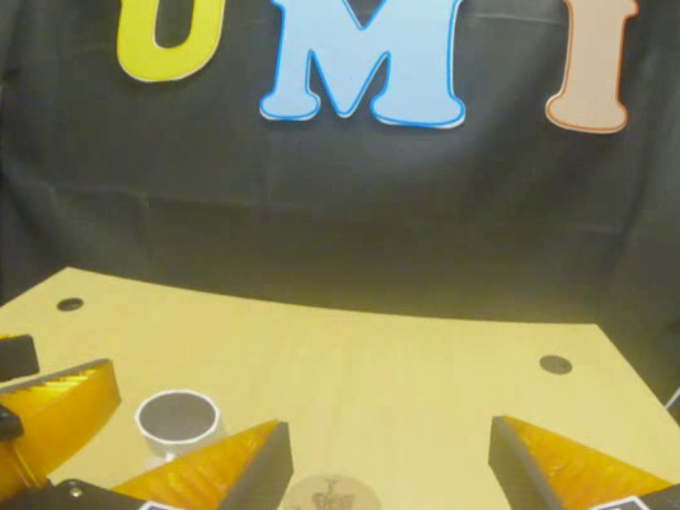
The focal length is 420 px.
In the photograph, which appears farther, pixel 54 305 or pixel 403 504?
pixel 54 305

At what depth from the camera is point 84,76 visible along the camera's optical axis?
0.76 meters

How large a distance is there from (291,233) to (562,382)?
1.784ft

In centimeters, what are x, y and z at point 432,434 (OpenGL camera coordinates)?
(10.4, -24.5, -43.8)

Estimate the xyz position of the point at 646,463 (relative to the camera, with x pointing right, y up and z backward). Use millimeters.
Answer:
(359, -298, -329)

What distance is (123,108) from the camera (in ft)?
2.50

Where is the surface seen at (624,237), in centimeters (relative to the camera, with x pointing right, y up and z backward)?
(49.1, 3.2, -58.6)

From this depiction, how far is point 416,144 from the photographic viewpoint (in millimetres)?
637

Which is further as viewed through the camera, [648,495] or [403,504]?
[403,504]

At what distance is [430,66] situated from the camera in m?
0.58

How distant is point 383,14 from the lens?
23.04 inches

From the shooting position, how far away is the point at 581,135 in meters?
0.55

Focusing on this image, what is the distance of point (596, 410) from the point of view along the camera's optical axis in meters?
0.45

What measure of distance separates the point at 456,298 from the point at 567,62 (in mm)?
504

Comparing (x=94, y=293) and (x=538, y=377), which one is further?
(x=94, y=293)

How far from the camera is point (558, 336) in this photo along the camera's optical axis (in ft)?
2.14

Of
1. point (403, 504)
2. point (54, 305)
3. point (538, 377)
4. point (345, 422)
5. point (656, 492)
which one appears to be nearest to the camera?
point (656, 492)

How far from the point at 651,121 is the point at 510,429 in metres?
0.69

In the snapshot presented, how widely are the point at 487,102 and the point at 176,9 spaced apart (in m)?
0.70

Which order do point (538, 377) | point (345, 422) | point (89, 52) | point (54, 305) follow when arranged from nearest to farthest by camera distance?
point (345, 422)
point (538, 377)
point (54, 305)
point (89, 52)

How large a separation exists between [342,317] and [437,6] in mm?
636

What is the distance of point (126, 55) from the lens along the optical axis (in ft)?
2.41

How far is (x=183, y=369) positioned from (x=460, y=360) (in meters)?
0.41
